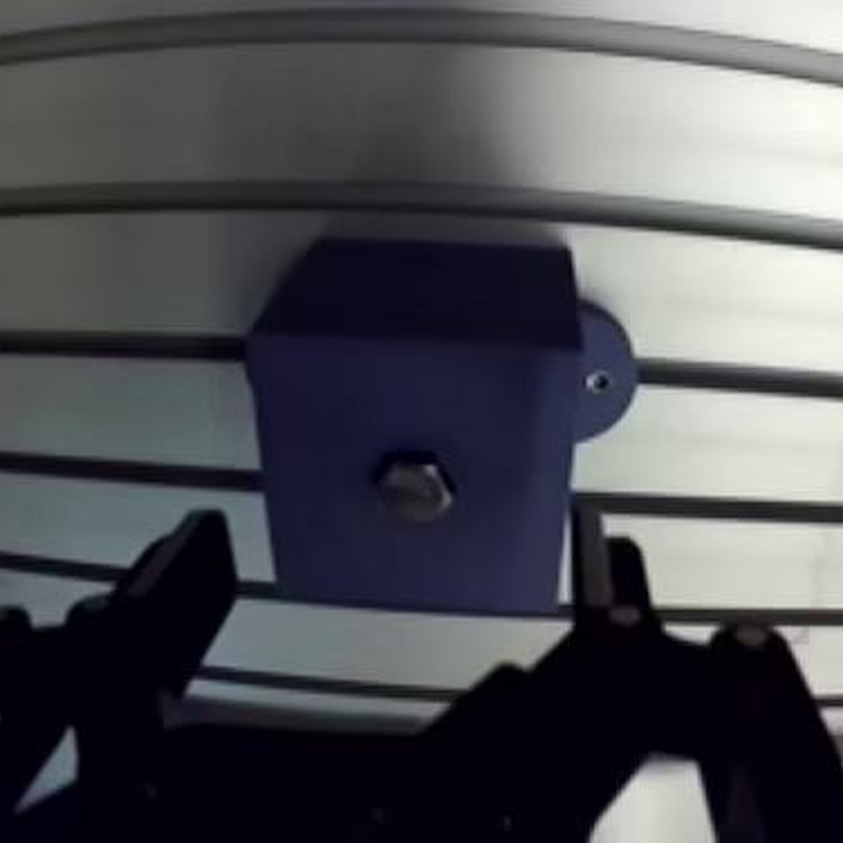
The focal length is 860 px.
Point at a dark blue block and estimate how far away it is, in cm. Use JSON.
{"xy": [413, 341], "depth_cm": 18.4}
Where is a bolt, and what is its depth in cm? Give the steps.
Position in the image: (413, 485)
Edge pixels: (377, 487), (451, 487)
Apparent span = 451 − 377 = 74 px
Actual span ≈ 1.7 cm
Depth = focal length × actual span ÷ apparent span = 860 × 1.7 ÷ 74 = 19.8 cm
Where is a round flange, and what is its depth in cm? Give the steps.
Position in the image: (608, 364)
Edge pixels: (604, 432), (610, 316)
Apparent span = √((610 − 604)² + (432 − 316)²) = 116 px
Actual span ≈ 3.6 cm
Depth = focal length × actual span ÷ apparent span = 860 × 3.6 ÷ 116 = 26.7 cm
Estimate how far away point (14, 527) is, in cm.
29.3
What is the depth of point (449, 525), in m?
0.21
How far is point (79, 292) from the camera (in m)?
0.24
